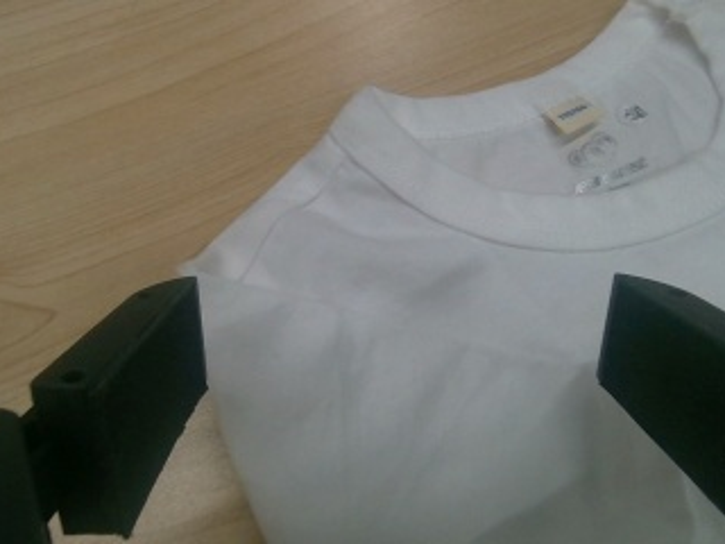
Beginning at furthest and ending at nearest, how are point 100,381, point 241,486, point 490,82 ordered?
point 490,82, point 241,486, point 100,381

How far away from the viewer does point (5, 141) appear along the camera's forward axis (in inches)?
5.93

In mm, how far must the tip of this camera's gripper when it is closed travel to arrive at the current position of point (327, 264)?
31

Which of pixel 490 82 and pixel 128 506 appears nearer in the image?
pixel 128 506

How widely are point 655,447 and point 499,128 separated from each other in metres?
0.103

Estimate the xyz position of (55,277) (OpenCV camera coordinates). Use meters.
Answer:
(-0.085, 0.002, 0.133)

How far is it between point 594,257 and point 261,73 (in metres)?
0.122

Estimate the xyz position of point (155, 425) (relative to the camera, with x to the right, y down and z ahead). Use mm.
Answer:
(-31, 23, 73)

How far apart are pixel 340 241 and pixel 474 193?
4.4 cm

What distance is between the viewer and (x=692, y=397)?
76mm

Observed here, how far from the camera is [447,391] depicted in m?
0.126

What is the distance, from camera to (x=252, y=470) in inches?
4.50

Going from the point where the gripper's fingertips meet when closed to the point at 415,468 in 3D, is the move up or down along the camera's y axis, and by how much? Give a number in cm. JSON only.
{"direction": "down", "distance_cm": 3.9}

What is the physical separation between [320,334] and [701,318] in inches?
3.26

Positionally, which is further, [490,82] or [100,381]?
[490,82]

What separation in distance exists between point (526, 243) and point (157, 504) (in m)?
0.118

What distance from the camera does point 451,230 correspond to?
14.5cm

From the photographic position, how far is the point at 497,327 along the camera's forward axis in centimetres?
13.3

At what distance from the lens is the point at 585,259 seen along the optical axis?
0.143 metres

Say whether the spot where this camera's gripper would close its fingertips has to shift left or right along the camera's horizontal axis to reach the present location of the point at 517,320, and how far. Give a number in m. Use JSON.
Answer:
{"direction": "right", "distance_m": 0.035}

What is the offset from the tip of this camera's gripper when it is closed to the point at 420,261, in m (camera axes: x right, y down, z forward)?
(0.010, -0.010, 0.027)

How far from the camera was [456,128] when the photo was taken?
0.160 meters

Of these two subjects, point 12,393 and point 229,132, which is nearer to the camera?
point 12,393

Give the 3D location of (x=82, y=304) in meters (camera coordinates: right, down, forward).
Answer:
(-0.076, 0.009, 0.130)

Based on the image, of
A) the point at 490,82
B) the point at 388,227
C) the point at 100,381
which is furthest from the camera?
the point at 490,82

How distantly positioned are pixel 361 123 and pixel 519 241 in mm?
62

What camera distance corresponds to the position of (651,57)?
0.580 feet
